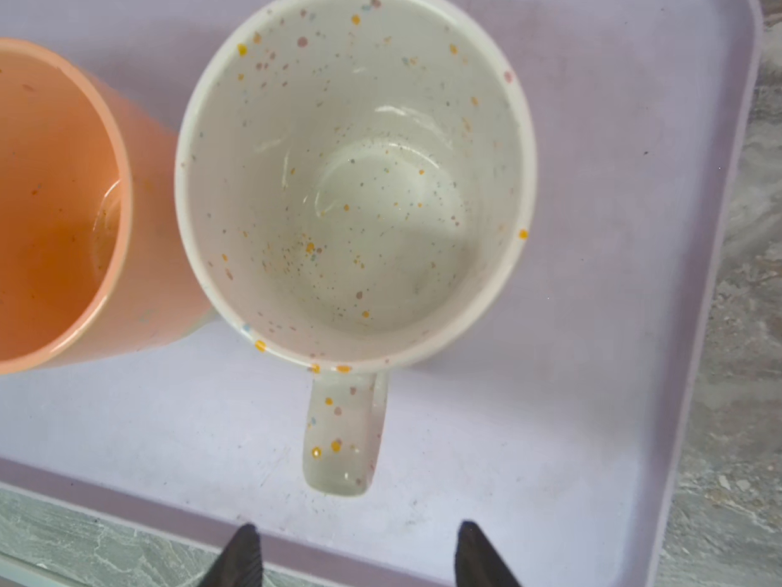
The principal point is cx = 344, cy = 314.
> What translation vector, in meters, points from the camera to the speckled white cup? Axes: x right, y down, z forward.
(0.003, -0.059, 0.191)
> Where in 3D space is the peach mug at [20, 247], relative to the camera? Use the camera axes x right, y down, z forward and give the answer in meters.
(-0.133, -0.023, 0.171)
